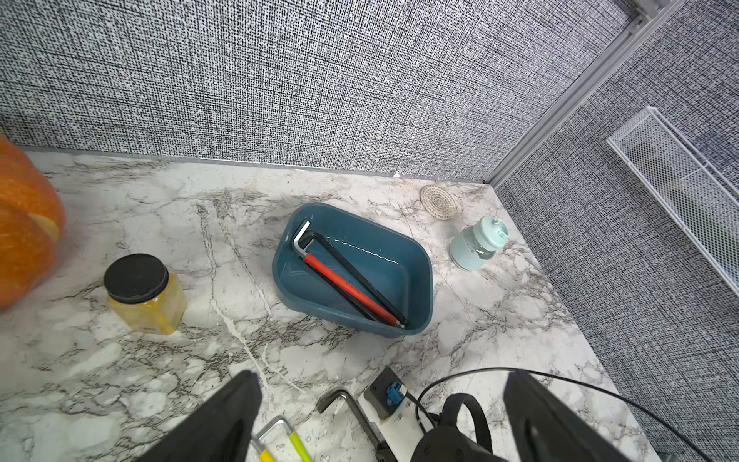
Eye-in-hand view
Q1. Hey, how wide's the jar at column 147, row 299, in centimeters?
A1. roughly 6.5 cm

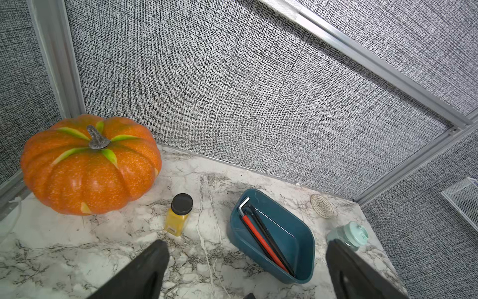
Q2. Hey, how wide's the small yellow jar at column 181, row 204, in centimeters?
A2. roughly 4.1 cm

